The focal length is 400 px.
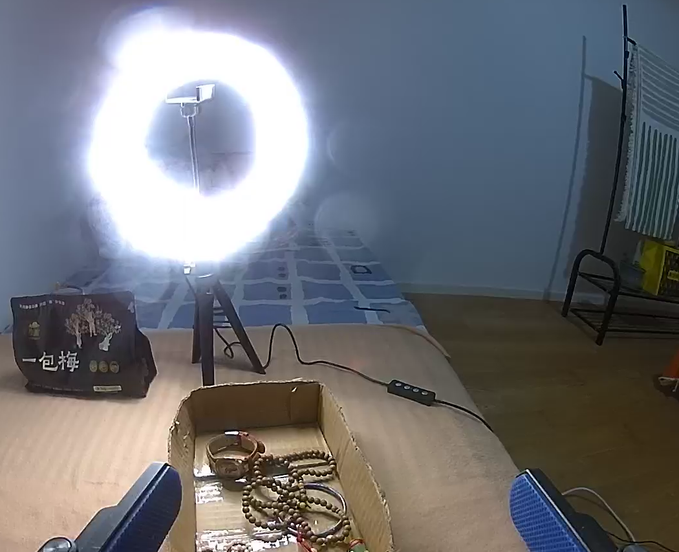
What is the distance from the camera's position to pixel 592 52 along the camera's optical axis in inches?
65.35

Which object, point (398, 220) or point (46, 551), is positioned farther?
point (398, 220)

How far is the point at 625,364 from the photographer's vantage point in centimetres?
138.3

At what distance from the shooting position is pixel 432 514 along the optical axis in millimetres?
343

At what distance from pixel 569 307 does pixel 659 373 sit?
0.62 m

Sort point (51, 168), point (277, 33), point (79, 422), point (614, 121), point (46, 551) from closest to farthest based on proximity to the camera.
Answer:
point (46, 551)
point (79, 422)
point (51, 168)
point (277, 33)
point (614, 121)

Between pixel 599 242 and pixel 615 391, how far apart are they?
118.5 centimetres

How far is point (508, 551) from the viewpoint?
29.5 cm

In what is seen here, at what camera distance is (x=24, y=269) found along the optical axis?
0.83 metres

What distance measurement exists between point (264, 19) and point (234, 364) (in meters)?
1.59

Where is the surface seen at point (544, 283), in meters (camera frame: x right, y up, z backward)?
(1.173, -0.005, -2.074)

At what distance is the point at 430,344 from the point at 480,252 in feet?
4.54

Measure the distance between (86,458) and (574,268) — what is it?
208.8cm

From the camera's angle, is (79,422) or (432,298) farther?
(432,298)

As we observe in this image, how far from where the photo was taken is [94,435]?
41.5 centimetres

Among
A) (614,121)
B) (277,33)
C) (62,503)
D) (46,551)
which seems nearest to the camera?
(46,551)

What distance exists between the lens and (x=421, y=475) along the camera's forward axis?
398 mm

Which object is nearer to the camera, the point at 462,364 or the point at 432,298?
the point at 462,364

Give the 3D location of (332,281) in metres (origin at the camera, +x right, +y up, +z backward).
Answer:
(-0.020, -0.016, -1.078)

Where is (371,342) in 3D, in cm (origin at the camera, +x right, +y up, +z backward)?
(5.8, -12.1, -71.5)

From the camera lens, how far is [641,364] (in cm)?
139.4

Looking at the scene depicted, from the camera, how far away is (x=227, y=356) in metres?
0.64

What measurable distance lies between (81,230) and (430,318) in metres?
1.44
